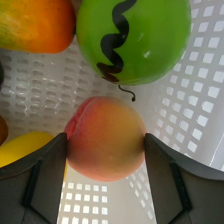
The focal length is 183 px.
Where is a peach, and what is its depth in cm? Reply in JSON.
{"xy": [106, 152], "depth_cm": 13.0}
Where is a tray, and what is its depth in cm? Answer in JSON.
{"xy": [218, 70], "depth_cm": 12.5}
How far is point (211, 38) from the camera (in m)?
0.132
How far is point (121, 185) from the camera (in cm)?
22.1
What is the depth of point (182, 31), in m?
0.112
